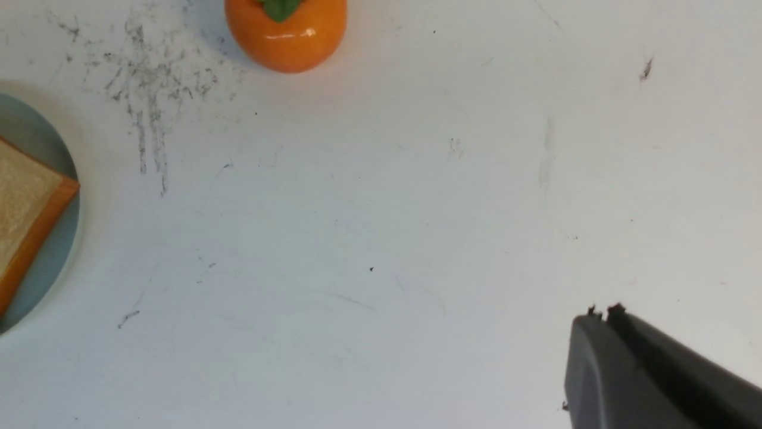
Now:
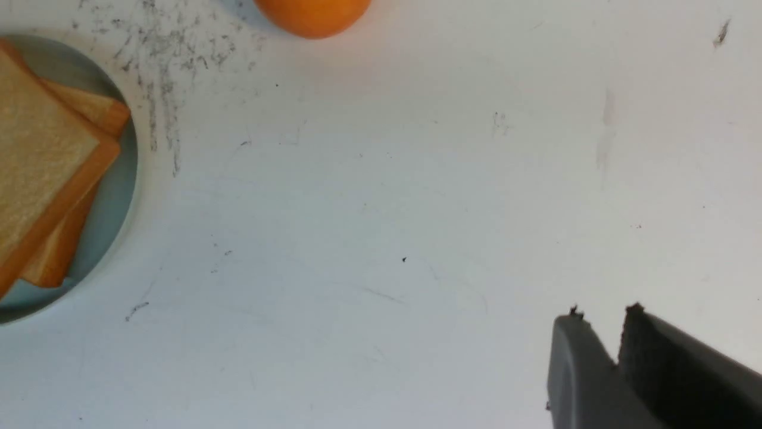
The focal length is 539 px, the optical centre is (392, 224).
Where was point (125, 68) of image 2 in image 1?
[116, 97]
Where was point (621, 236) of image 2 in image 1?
[560, 246]
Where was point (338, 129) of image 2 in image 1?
[311, 153]
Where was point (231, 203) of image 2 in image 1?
[214, 220]
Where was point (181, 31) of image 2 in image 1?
[167, 64]
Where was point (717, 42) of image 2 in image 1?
[642, 76]
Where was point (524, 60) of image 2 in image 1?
[476, 92]
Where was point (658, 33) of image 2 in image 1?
[591, 69]
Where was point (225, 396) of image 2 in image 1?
[210, 395]
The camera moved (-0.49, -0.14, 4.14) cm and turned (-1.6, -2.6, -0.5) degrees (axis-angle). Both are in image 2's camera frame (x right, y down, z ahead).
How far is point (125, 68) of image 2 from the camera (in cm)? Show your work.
In image 1: (116, 97)
Lens distortion: small
Without the rotation = (116, 97) rotated by (1.6, 2.6, 0.5) degrees = (146, 82)
Disparity in x = 146 - 125 = 21 px
Pixels from centre = 146 - 392 = -246 px
Depth = (focal length * move right - pixels from centre * move ahead) / disparity = (539 * (-0.49) - (-246) * 4.14) / 21 = (-264.11 - (-1018.44)) / 21 = 754.33 / 21 = 35.9 cm
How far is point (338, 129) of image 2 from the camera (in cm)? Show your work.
In image 1: (311, 153)
Lens distortion: small
Without the rotation = (311, 153) rotated by (1.6, 2.6, 0.5) degrees = (336, 137)
Disparity in y = 137 - 129 = 8 px, too small to triangulate
Estimated depth ≈ 34.9 cm
